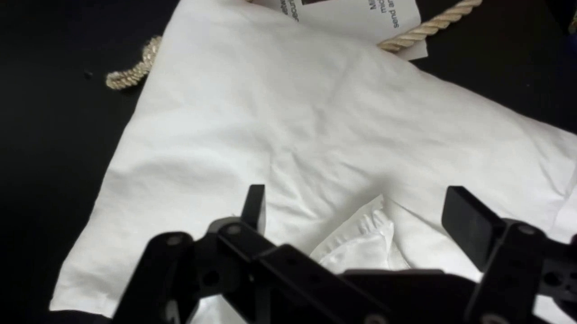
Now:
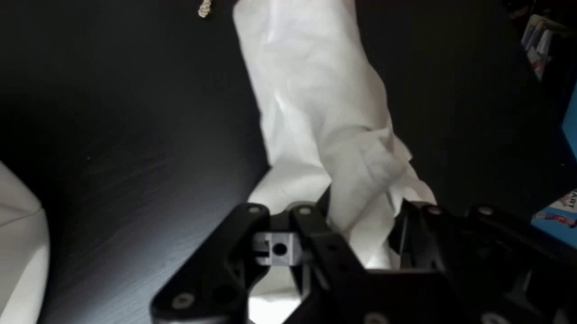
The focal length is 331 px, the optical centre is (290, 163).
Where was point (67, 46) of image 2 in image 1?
[79, 175]
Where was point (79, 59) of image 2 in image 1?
[91, 189]
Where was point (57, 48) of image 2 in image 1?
[66, 177]
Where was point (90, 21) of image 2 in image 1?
[108, 146]
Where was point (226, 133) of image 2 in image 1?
hidden
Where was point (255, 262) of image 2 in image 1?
on the gripper
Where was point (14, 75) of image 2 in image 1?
[13, 209]
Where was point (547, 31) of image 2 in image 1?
out of view
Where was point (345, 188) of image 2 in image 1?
moved
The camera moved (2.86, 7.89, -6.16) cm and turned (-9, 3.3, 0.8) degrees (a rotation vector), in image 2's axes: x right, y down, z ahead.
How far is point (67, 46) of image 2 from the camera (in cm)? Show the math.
In image 1: (79, 175)
Lens distortion: small
Without the rotation = (79, 175) rotated by (9, -3.3, -0.8) degrees = (50, 125)
Disparity in y = 125 - 46 = 79 px
Pixels from centre = 125 - 163 = -38 px
Depth = (focal length × move down - pixels from centre × move ahead) / disparity = (331 × 7.89 - (-38) × (-6.16)) / 79 = (2611.59 - 234.08) / 79 = 2377.51 / 79 = 30.1 cm
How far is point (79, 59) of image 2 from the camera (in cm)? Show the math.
In image 1: (91, 189)
Lens distortion: small
Without the rotation = (91, 189) rotated by (9, -3.3, -0.8) degrees = (64, 140)
Disparity in y = 140 - 59 = 81 px
Pixels from centre = 140 - 163 = -23 px
Depth = (focal length × move down - pixels from centre × move ahead) / disparity = (331 × 7.89 - (-23) × (-6.16)) / 81 = (2611.59 - 141.68) / 81 = 2469.91 / 81 = 30.5 cm
